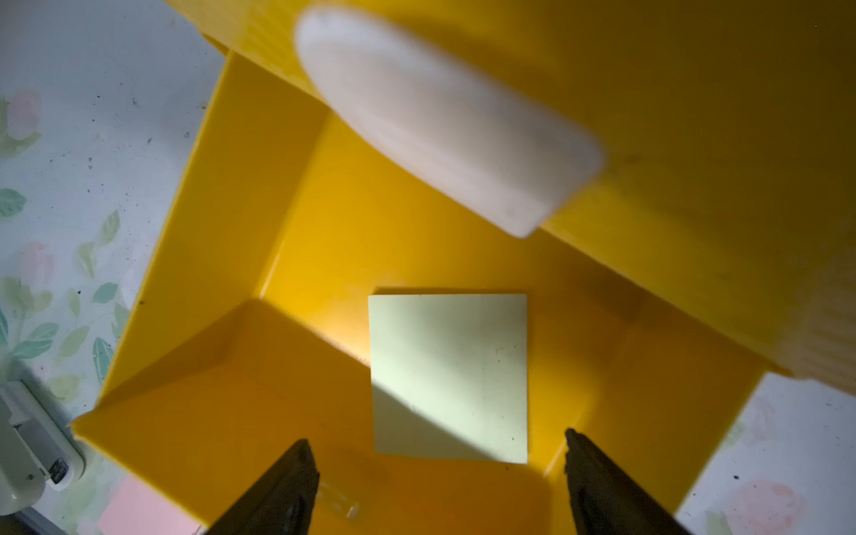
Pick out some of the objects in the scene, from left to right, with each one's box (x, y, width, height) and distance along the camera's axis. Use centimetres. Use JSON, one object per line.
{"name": "yellow plastic drawer box", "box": [73, 53, 696, 481], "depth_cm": 16.5}
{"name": "pink sticky note", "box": [97, 475, 103, 60], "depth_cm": 25.8}
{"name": "yellow sticky note", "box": [369, 294, 159, 169], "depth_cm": 14.5}

